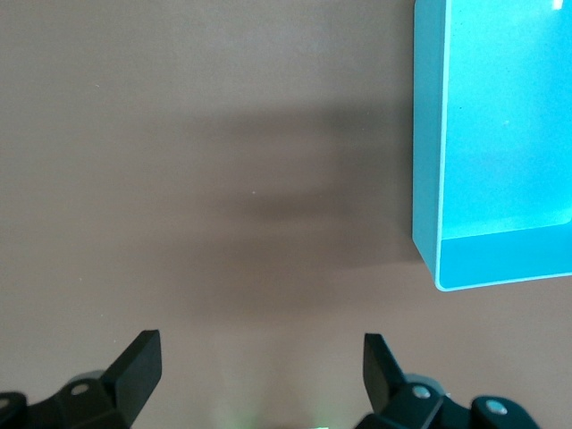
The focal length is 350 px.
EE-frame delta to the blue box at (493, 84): 253mm to the right / 185mm up / 257mm forward
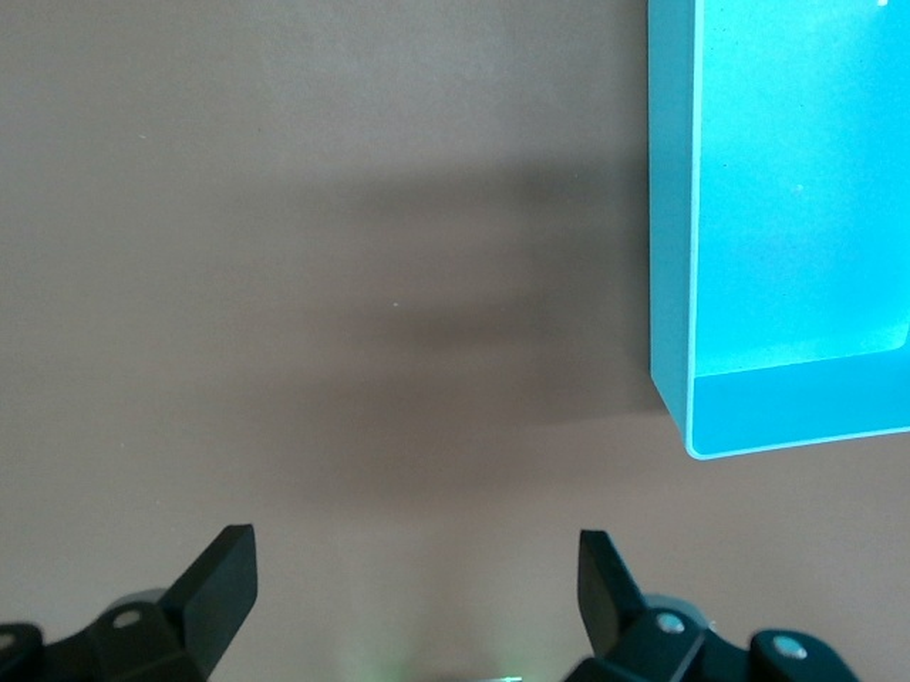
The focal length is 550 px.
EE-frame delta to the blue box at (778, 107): 242mm to the right / 201mm up / 249mm forward
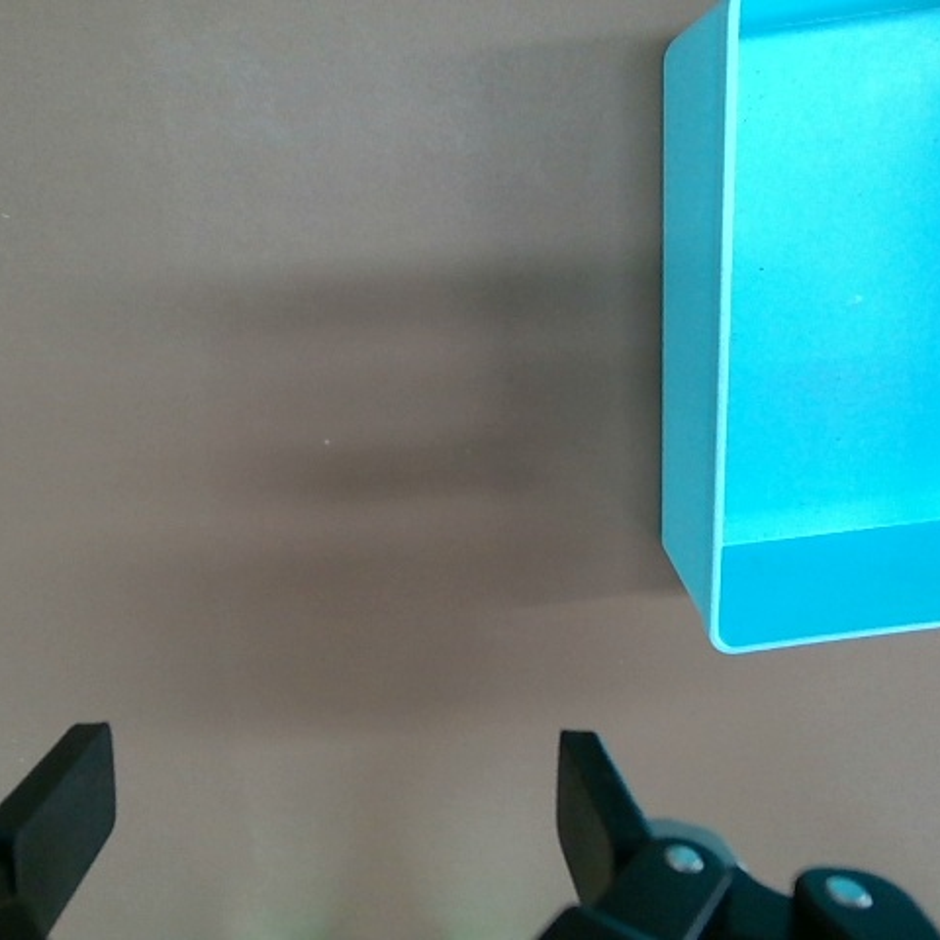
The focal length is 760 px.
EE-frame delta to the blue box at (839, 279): 271mm to the right / 139mm up / 285mm forward
